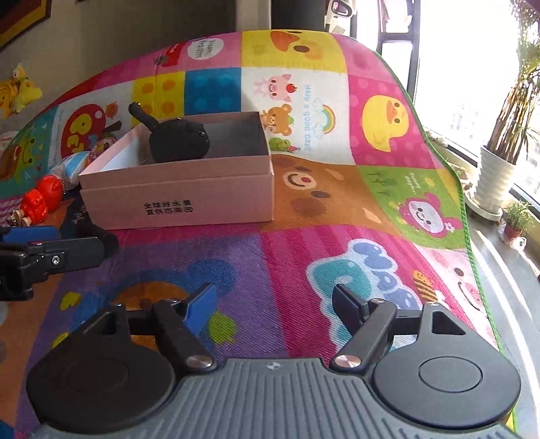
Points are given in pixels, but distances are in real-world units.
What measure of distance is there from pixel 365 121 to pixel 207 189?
1.182ft

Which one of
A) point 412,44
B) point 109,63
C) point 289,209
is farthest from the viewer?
point 412,44

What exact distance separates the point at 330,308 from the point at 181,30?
1320 mm

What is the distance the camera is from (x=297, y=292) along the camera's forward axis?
0.178 metres

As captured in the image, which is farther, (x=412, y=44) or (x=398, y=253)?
(x=412, y=44)

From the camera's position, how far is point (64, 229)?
0.761 ft

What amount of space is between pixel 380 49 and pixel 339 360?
3.332 m

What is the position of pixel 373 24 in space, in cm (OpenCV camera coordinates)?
(121.7, -246.2, 213.4)

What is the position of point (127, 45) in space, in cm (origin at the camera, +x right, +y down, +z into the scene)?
(-72.3, -89.7, 84.0)

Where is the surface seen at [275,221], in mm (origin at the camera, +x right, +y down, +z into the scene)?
(2, -6, 247)

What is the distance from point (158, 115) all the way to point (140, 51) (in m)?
0.957

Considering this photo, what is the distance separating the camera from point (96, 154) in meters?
0.319

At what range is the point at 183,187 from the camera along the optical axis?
213 millimetres

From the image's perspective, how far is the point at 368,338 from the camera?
0.217 feet

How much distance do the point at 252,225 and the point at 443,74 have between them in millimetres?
2564

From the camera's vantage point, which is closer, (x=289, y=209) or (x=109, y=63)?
(x=289, y=209)

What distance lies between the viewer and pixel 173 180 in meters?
0.208

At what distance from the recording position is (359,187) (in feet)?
1.240

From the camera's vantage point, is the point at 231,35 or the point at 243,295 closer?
the point at 243,295

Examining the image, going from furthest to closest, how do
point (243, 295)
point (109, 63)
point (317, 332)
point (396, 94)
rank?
point (109, 63) → point (396, 94) → point (243, 295) → point (317, 332)

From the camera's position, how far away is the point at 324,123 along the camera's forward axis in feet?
1.390

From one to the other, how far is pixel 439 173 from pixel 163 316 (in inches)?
21.50

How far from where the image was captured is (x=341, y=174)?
15.63 inches
